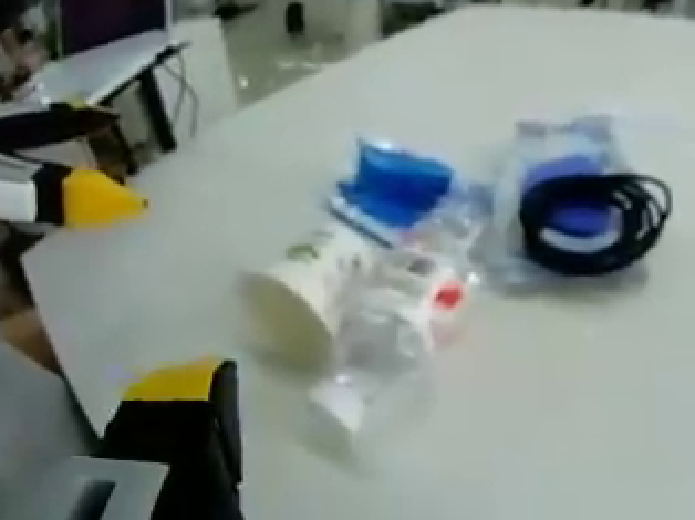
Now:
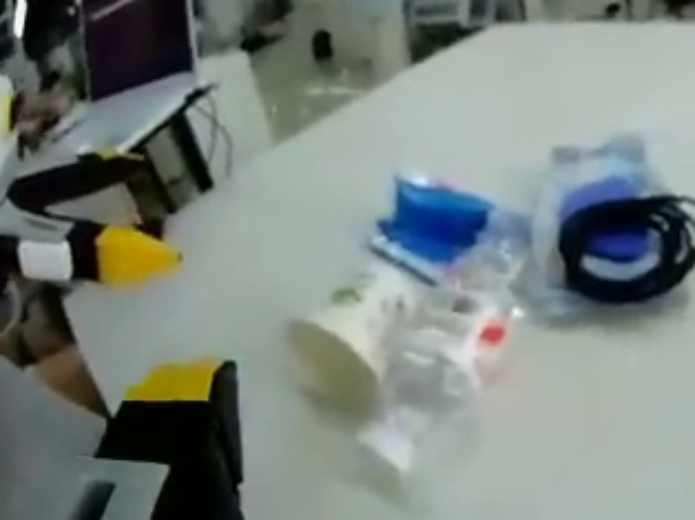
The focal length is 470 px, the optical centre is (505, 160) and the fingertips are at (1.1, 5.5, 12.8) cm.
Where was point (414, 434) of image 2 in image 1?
[366, 393]
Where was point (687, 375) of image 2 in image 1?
[645, 350]
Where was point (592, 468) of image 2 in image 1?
[546, 437]
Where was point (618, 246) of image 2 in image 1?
[579, 221]
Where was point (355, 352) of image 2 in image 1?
[309, 308]
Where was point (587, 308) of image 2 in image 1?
[545, 278]
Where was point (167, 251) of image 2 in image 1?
[132, 196]
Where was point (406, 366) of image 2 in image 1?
[360, 324]
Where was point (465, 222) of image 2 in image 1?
[427, 186]
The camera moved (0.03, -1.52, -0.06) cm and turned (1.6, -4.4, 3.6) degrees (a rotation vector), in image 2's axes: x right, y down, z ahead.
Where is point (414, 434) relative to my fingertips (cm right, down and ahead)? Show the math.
In image 1: (366, 393)
Lens distortion: too large to triangulate
Depth ~ 24.1 cm
Right of the camera ~ -5.4 cm
Down from the camera ~ 16.2 cm
From the fingertips = (right, down, depth) - fingertips = (-5.4, 16.2, 24.1) - (1.1, 5.5, 12.8) = (-6.5, 10.7, 11.3) cm
Between the fingers? no
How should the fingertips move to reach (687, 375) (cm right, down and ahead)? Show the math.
In image 1: (645, 350)
Lens distortion: too large to triangulate
Depth ~ 24.8 cm
Right of the camera ~ 11.0 cm
Down from the camera ~ 13.0 cm
From the fingertips = (right, down, depth) - fingertips = (11.0, 13.0, 24.8) - (1.1, 5.5, 12.8) = (9.9, 7.5, 12.0) cm
Between the fingers? no
